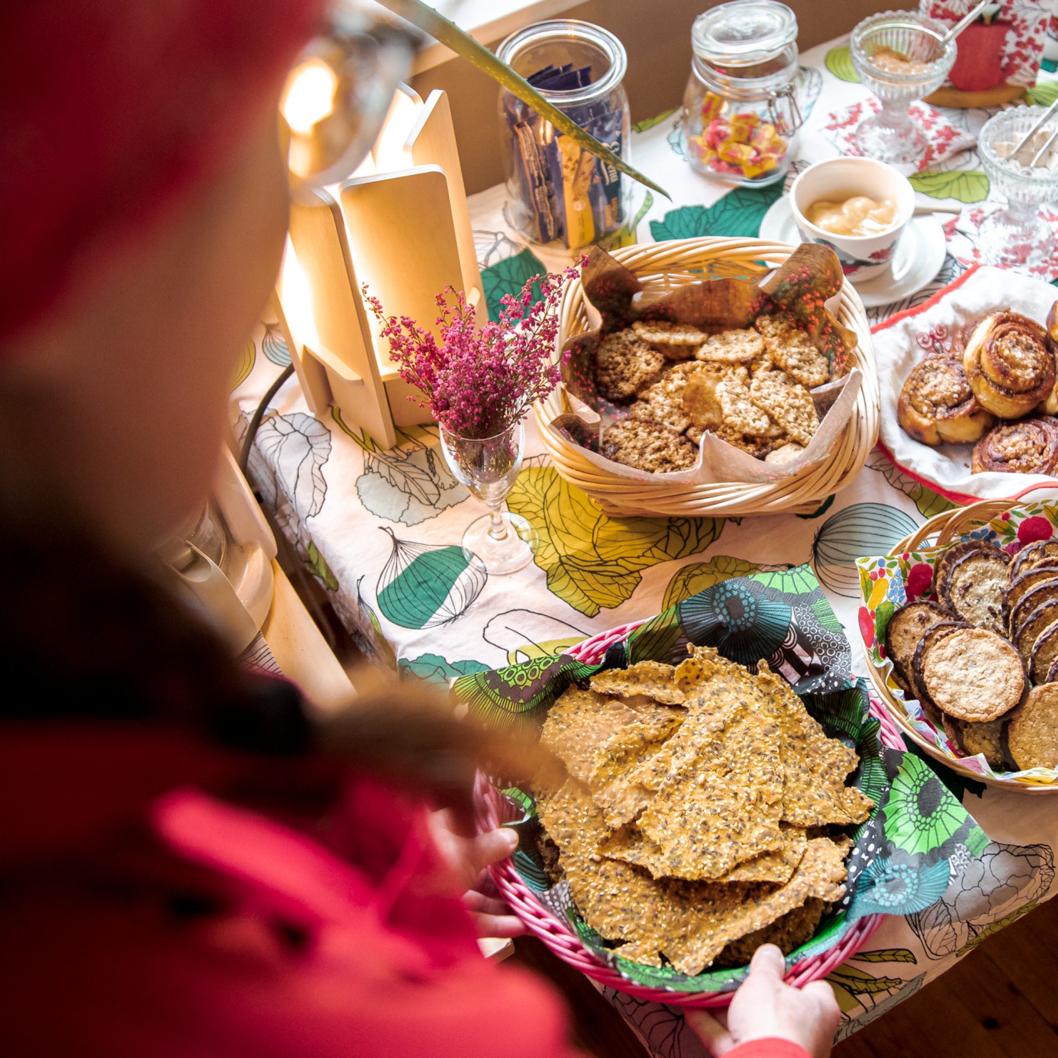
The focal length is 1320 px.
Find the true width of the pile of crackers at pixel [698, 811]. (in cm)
22.7 centimeters
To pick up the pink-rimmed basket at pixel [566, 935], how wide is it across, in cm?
25.5 centimeters
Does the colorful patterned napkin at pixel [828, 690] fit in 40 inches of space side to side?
yes
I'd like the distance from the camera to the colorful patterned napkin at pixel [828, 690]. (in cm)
93.3 centimeters
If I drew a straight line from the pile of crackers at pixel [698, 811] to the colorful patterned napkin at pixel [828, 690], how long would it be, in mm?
135 millimeters
